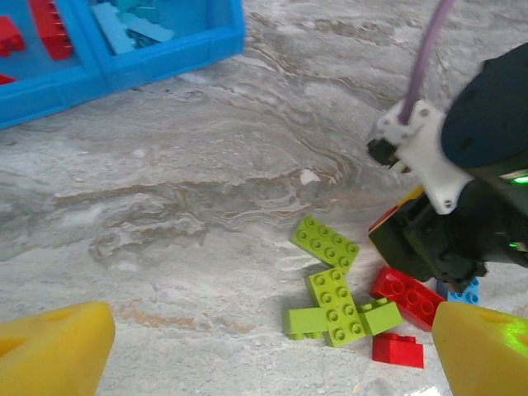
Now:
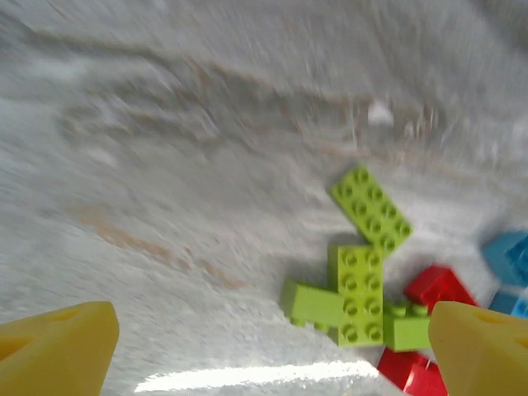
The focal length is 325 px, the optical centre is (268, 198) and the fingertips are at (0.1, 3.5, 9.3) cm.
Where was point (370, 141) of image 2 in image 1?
[308, 197]
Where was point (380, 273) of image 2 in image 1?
[345, 284]
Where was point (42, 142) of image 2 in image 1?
[83, 269]
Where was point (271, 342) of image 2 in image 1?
[287, 364]
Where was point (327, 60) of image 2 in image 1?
[262, 154]
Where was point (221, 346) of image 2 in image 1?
[250, 379]
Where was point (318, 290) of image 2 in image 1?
[304, 309]
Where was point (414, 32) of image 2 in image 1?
[313, 119]
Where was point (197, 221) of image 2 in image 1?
[205, 290]
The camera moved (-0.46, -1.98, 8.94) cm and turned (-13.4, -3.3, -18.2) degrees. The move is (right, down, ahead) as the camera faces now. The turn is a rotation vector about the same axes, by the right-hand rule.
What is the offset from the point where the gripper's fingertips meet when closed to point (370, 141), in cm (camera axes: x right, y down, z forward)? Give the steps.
Match in image 1: (308, 197)
Lens distortion: small
With the camera's turn undone = (308, 197) rotated by (13.4, 3.3, 18.2) degrees = (339, 137)
Parallax in x = 339 - 370 = -31 px
Pixels from centre = 339 - 268 = 71 px
Depth = (focal length * move right - pixels from centre * move ahead) / parallax = (325 * (-0.46) - 71 * 8.94) / (-31) = (-149.5 - 634.74) / (-31) = -784.24 / (-31) = 25.3 cm
Right of the camera = (x - centre x) * depth / focal length = (370 - 268) * 25.3 / 325 = 7.9 cm
Down from the camera = (y - centre y) * depth / focal length = (141 - 198) * 25.3 / 325 = -4.4 cm
Offset = (right, down, depth) - fingertips = (7.9, -4.4, 25.3) - (0.1, 3.5, 9.3) = (7.8, -7.9, 16.0) cm
Would closing now pinch that exact spot? no
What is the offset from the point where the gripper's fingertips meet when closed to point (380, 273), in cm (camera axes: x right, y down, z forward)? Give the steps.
Match in image 1: (345, 284)
Lens distortion: small
With the camera's turn undone = (345, 284) rotated by (13.4, 3.3, 18.2) degrees = (343, 230)
Parallax in y = 230 - 273 = -43 px
Pixels from centre = 230 - 198 = 32 px
Depth = (focal length * move down - pixels from centre * move ahead) / parallax = (325 * (-1.98) - 32 * 8.94) / (-43) = (-643.5 - 286.08) / (-43) = -929.58 / (-43) = 21.6 cm
Right of the camera = (x - centre x) * depth / focal length = (380 - 268) * 21.6 / 325 = 7.4 cm
Down from the camera = (y - centre y) * depth / focal length = (273 - 198) * 21.6 / 325 = 5.0 cm
Offset = (right, down, depth) - fingertips = (7.4, 5.0, 21.6) - (0.1, 3.5, 9.3) = (7.3, 1.5, 12.3) cm
Would closing now pinch that exact spot? no
